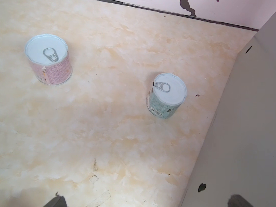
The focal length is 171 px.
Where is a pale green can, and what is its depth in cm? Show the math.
Position in the image: (167, 96)
Edge pixels: (150, 89), (182, 103)
Apparent size = √((182 − 150)² + (103 − 89)²) = 35 px
Real size ≈ 6.9 cm
Depth = focal length × real size / apparent size = 171 × 6.9 / 35 = 33.7 cm
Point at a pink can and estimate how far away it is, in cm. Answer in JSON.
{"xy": [49, 59], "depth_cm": 31.9}
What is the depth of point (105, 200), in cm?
29.4
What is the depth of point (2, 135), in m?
0.301
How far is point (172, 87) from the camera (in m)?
0.357
